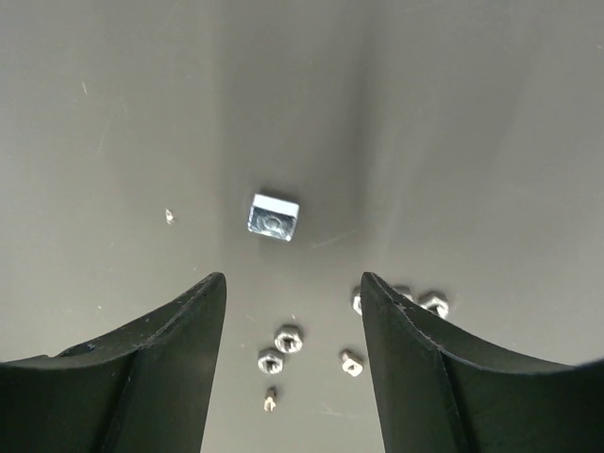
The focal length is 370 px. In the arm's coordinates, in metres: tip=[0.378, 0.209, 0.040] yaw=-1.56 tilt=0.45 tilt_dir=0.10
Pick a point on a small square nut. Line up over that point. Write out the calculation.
Small square nut: at (274, 216)
Going straight down, the gripper lands at: (295, 252)
Offset right in the picture ≈ -0.009 m
Offset up in the picture ≈ 0.019 m
Picture right, in the arm's axes = (cos(yaw), sin(yaw)) = (cos(-1.56), sin(-1.56)) = (0.011, -1.000)
Picture up, in the arm's axes = (-sin(yaw), cos(yaw)) = (1.000, 0.011)
Move = offset right × picture right + offset up × picture up = -0.009 × (0.011, -1.000) + 0.019 × (1.000, 0.011) = (0.019, 0.009) m
New position = tip + move = (0.378, 0.209) + (0.019, 0.009) = (0.397, 0.218) m
Length of the move = √(0.019² + 0.009²) = 0.021 m
Lined up to begin with (within 0.02 m)? 0.021 ≥ 0.02, so no
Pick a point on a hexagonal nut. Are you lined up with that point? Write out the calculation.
Hexagonal nut: at (288, 337)
Going straight down, the gripper lands at: (295, 252)
Offset right in the picture ≈ -0.004 m
Offset up in the picture ≈ -0.050 m
Picture right, in the arm's axes = (cos(yaw), sin(yaw)) = (cos(-1.56), sin(-1.56)) = (0.011, -1.000)
Picture up, in the arm's axes = (-sin(yaw), cos(yaw)) = (1.000, 0.011)
Move = offset right × picture right + offset up × picture up = -0.004 × (0.011, -1.000) + (-0.050) × (1.000, 0.011) = (-0.050, 0.003) m
New position = tip + move = (0.378, 0.209) + (-0.050, 0.003) = (0.328, 0.212) m
Length of the move = √((-0.050)² + 0.003²) = 0.050 m
Lined up (within 0.02 m)? 0.050 ≥ 0.02, so no
